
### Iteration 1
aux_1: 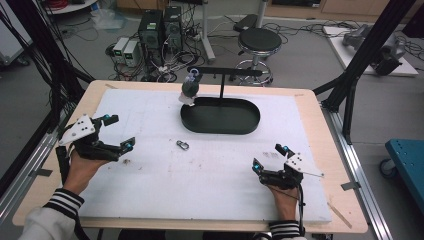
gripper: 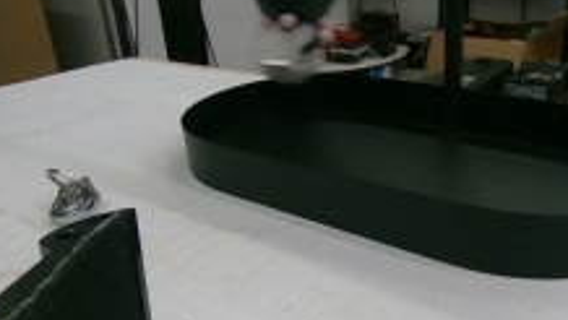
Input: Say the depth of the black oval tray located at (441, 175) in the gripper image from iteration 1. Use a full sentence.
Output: The black oval tray located at (441, 175) in the gripper image from iteration 1 has a depth from the camera of 0.31 m.
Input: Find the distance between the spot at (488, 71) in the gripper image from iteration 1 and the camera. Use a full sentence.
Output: The spot at (488, 71) in the gripper image from iteration 1 lies at roughly 1.68 m from the camera.

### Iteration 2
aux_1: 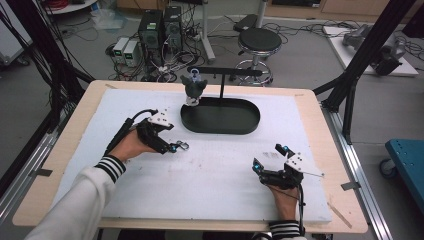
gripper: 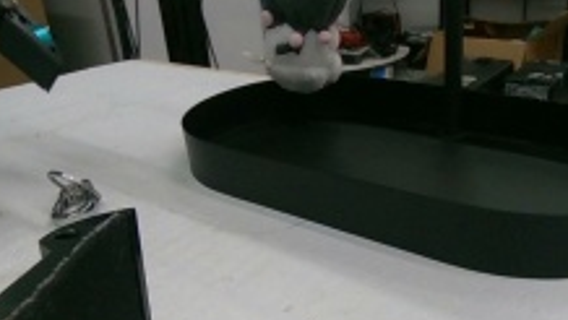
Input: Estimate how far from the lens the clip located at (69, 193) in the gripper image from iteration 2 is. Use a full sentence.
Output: From the lens, the clip located at (69, 193) in the gripper image from iteration 2 is about 0.33 m away.
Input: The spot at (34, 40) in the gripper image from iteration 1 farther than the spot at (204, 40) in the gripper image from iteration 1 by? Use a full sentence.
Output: Taking the spot at (204, 40) in the gripper image from iteration 1 as the reference, the spot at (34, 40) in the gripper image from iteration 1 is farther away by 0.44 m.
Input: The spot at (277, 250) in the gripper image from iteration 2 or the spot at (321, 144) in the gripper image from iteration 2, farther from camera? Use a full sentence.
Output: Seen from the camera, of the spot at (277, 250) in the gripper image from iteration 2 and the spot at (321, 144) in the gripper image from iteration 2 the further one is the spot at (321, 144) in the gripper image from iteration 2.
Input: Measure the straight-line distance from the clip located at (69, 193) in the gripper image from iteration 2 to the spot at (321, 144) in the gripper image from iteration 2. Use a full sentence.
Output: The estimated distance from the spot at (321, 144) in the gripper image from iteration 2 to the clip located at (69, 193) in the gripper image from iteration 2 is 0.16 m.
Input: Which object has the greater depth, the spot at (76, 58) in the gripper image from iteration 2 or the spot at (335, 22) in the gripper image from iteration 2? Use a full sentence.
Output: Between the spot at (76, 58) in the gripper image from iteration 2 and the spot at (335, 22) in the gripper image from iteration 2, the one lying at greater depth is the spot at (76, 58) in the gripper image from iteration 2.
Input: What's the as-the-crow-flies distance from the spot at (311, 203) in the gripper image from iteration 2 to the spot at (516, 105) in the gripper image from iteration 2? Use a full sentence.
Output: The direct distance between the spot at (311, 203) in the gripper image from iteration 2 and the spot at (516, 105) in the gripper image from iteration 2 works out to 0.16 m.
